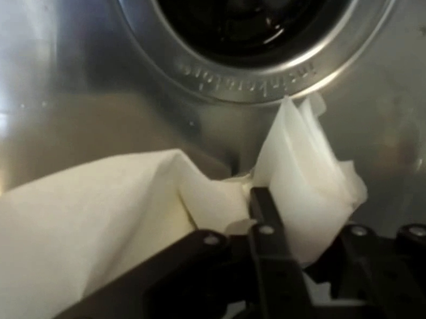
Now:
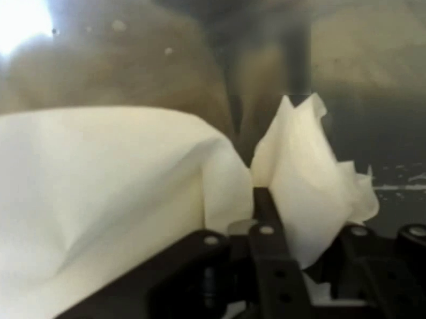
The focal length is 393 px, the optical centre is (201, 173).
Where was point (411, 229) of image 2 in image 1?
on the gripper
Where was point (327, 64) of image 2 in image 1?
[39, 104]
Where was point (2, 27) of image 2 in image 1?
out of view
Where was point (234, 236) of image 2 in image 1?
on the gripper
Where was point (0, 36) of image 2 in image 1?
out of view
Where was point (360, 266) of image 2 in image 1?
on the gripper
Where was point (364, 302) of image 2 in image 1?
on the gripper
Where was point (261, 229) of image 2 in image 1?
on the gripper
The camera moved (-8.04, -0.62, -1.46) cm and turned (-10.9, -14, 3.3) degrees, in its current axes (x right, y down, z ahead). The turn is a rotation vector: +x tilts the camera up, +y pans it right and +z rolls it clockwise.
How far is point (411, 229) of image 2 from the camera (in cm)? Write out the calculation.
In image 1: it moves with the camera, so can't triangulate
Estimated depth ≈ 12.4 cm
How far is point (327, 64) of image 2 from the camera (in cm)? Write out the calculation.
In image 1: (39, 104)
Lens distortion: small
With the camera's turn undone = (39, 104) rotated by (10.9, 14, -3.3) degrees = (132, 38)
Shift in x = 132 - 327 = -195 px
Pixels from centre = 132 - 201 = -69 px
Depth = (focal length × move right - pixels from centre × move ahead) / shift = (393 × (-8.04) - (-69) × (-1.46)) / (-195) = (-3159.72 - 100.74) / (-195) = -3260.46 / (-195) = 16.7 cm
